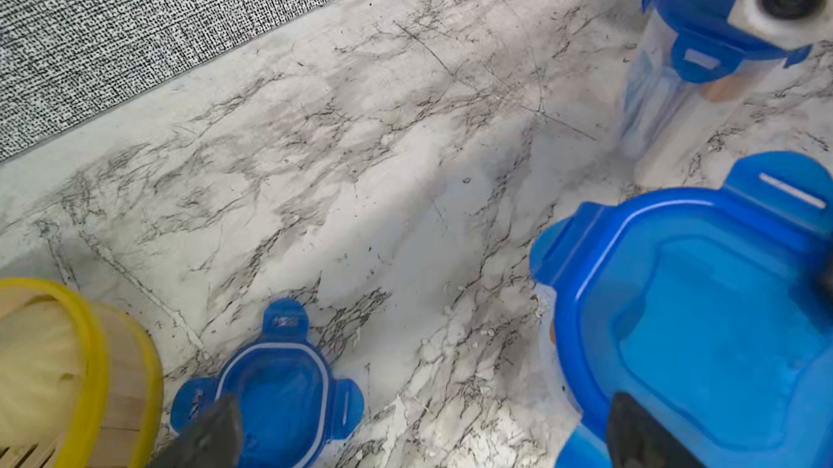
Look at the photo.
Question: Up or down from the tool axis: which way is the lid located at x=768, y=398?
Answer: Down.

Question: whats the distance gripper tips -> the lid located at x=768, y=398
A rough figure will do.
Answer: 12 cm.

